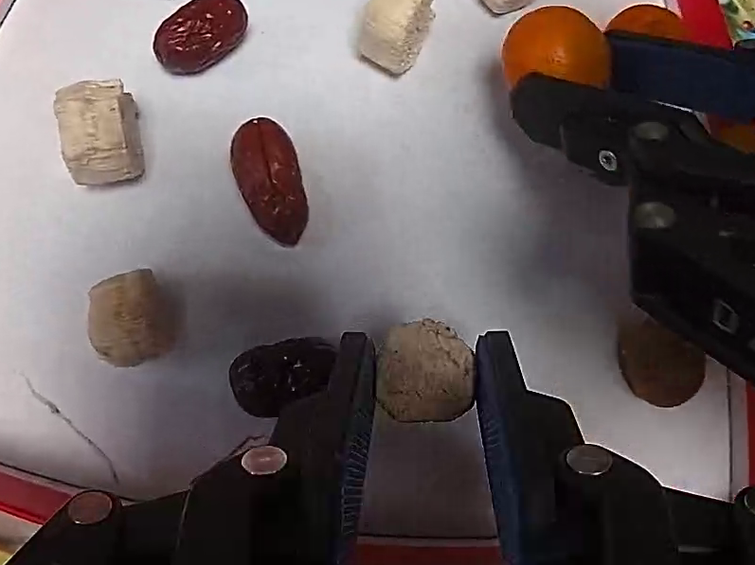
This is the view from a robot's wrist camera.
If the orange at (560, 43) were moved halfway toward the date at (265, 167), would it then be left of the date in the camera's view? no
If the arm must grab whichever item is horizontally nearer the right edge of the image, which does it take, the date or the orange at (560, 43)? the orange
